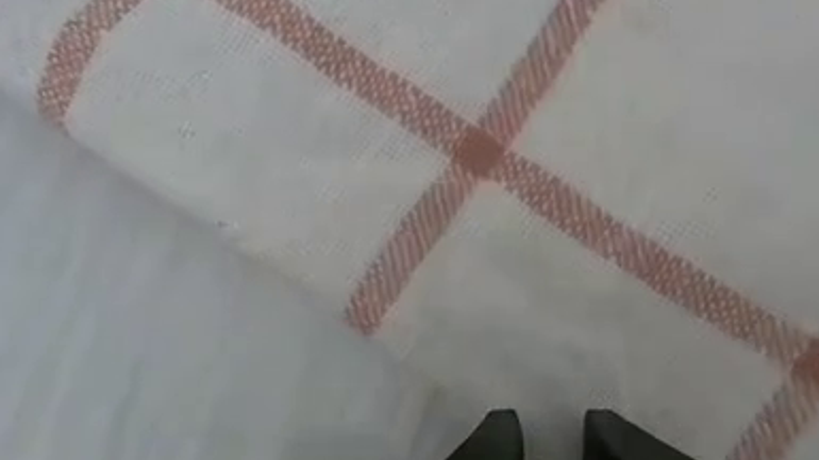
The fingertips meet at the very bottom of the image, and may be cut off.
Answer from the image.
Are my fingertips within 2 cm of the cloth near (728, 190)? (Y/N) N
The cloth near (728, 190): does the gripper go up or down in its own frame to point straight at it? up
